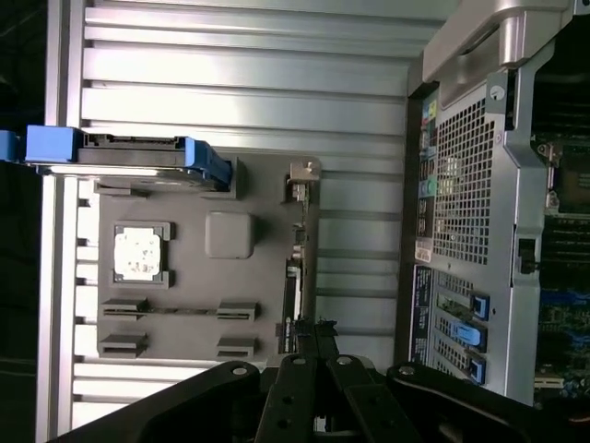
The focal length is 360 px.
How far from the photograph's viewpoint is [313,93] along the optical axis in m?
0.37

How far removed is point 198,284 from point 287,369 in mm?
277

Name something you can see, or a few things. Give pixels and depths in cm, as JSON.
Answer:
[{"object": "gpu", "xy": [295, 262], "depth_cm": 30.0}]

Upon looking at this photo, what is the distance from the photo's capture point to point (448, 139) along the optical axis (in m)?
0.29

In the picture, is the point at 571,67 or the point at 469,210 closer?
the point at 469,210

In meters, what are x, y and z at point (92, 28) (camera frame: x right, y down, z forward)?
(-0.204, -0.200, 0.363)

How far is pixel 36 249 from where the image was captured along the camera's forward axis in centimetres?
120.2

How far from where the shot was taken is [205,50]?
364 millimetres

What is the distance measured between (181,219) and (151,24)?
0.656ft

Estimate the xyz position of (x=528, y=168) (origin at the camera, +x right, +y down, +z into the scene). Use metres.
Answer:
(0.131, -0.032, 0.201)

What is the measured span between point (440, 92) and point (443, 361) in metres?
0.24

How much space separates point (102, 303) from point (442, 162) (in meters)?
0.34

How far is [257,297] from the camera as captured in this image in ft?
1.20

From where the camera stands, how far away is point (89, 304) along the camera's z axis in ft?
1.21

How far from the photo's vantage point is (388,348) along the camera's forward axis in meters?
0.37

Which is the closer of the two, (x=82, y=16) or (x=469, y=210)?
(x=469, y=210)

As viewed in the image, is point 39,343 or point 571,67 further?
point 39,343

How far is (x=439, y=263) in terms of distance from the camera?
30.0cm
